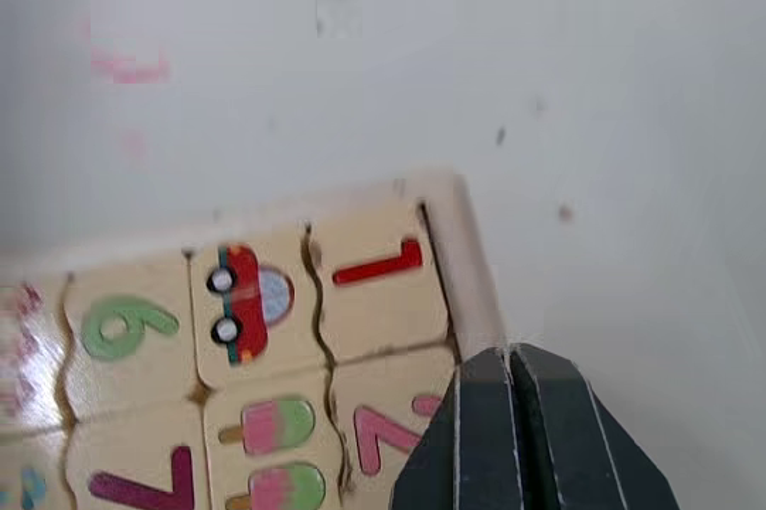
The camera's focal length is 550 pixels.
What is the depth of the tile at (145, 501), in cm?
11.2
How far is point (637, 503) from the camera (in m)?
0.063
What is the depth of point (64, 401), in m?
0.118
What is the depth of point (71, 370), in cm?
12.0
